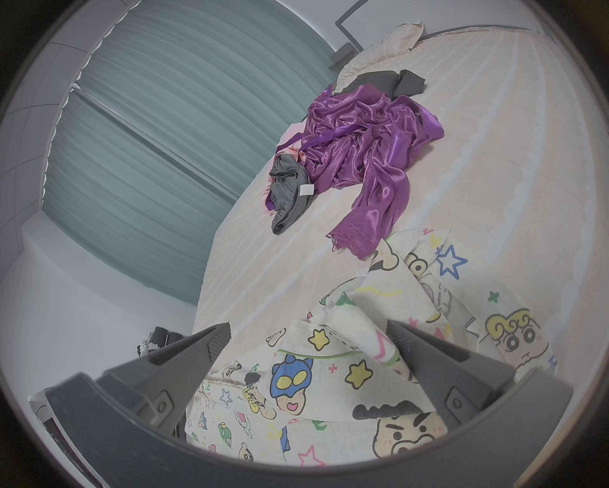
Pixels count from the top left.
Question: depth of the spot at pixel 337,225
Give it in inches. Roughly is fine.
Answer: 7

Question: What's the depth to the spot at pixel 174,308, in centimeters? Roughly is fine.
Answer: 168

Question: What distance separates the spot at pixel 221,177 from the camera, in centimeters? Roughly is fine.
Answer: 132

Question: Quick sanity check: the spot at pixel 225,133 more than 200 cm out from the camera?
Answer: No.

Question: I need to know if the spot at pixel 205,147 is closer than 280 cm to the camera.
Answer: Yes.

